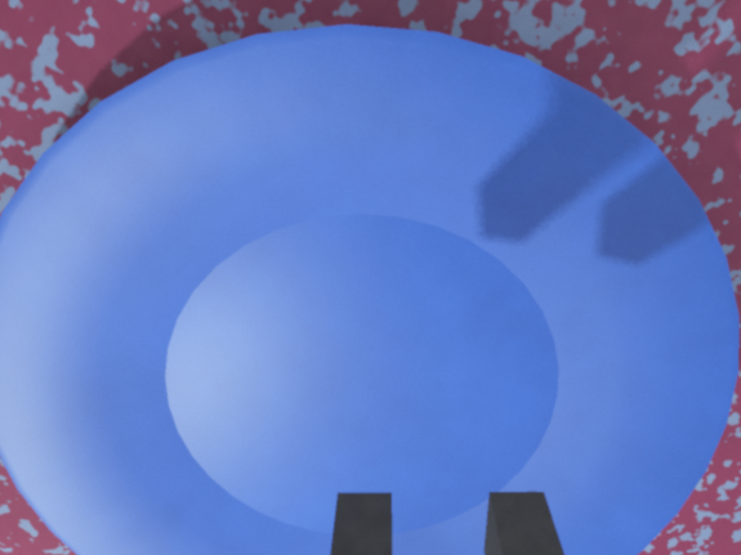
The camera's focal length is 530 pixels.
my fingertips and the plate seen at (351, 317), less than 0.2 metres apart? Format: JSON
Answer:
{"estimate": true}
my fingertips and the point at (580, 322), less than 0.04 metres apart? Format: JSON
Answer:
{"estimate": false}
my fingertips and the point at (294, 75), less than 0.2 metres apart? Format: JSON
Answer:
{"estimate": true}
